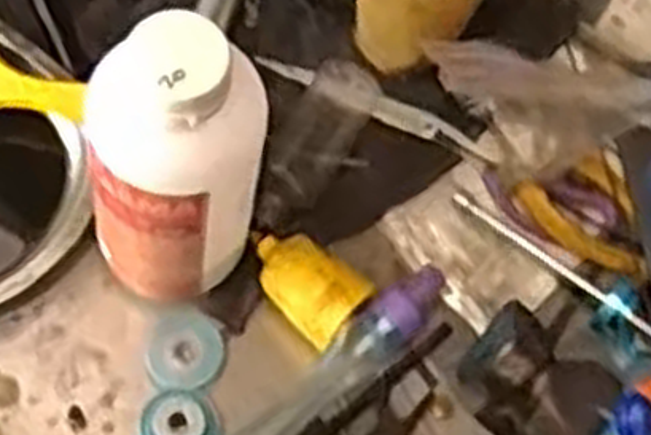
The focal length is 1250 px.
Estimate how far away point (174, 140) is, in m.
0.51
